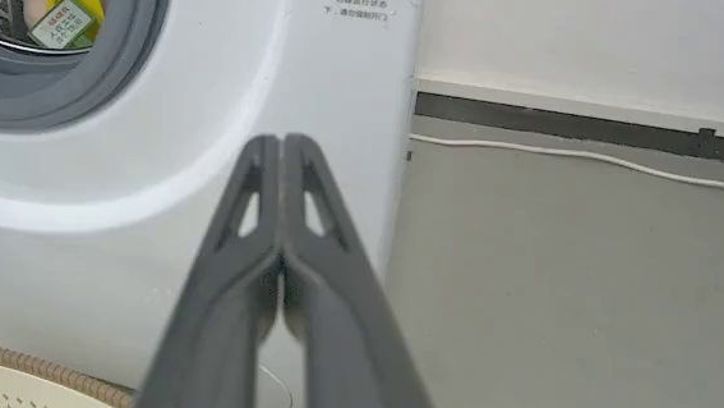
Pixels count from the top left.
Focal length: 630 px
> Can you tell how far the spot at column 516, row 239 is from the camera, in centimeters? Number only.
81.2
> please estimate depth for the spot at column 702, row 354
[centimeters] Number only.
72.2
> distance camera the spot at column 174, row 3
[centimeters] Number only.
31.7
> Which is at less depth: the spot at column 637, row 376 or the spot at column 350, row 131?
spot at column 350, row 131
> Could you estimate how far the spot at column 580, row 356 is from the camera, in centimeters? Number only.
70.8
